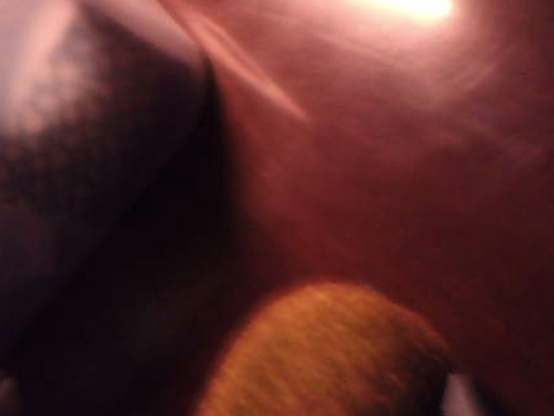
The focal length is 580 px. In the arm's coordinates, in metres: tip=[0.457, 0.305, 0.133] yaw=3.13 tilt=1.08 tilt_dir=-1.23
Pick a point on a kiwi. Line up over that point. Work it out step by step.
Kiwi: at (317, 373)
Spot straight below the gripper: (305, 386)
Error right in the image ≈ 0.002 m
Error up in the image ≈ 0.003 m
Image right, in the arm's axes = (cos(yaw), sin(yaw)) = (cos(3.13), sin(3.13)) = (-1.000, 0.012)
Image up, in the arm's axes = (-sin(yaw), cos(yaw)) = (-0.012, -1.000)
Move = error right × image right + error up × image up = 0.002 × (-1.000, 0.012) + 0.003 × (-0.012, -1.000) = (-0.002, -0.003) m
Goal = tip + move = (0.457, 0.305) + (-0.002, -0.003) = (0.455, 0.302) m
Length of the move = √((-0.002)² + (-0.003)²) = 0.004 m
Lined up before moving (within 0.02 m)? 0.004 < 0.02, so yes
